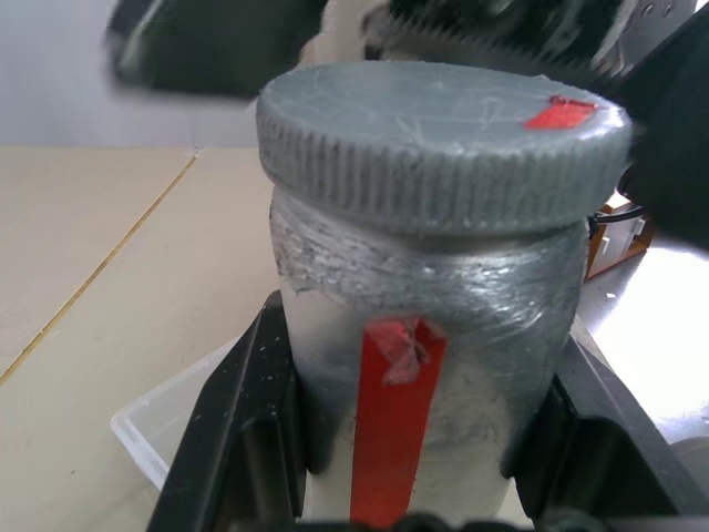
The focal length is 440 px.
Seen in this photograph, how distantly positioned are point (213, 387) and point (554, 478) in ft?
0.171

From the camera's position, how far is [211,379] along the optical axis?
6.5cm

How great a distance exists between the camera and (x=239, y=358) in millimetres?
68

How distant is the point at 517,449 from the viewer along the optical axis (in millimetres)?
67

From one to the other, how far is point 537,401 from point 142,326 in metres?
0.299

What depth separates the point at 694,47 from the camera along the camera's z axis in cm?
7.0

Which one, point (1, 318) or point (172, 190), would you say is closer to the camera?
point (1, 318)

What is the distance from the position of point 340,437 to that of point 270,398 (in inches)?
0.49

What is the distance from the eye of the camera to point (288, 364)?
66 mm

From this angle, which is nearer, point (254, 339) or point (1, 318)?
point (254, 339)

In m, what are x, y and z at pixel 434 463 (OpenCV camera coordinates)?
(0.011, 0.028, 0.063)

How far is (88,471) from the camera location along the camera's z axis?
0.693ft

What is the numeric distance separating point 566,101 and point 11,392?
317 mm

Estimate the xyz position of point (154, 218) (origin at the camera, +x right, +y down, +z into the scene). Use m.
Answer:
(-0.200, -0.048, 0.435)

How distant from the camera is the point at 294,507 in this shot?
0.068 m

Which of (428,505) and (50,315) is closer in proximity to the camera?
(428,505)

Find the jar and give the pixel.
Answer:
(427, 334)

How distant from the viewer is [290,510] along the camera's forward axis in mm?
68
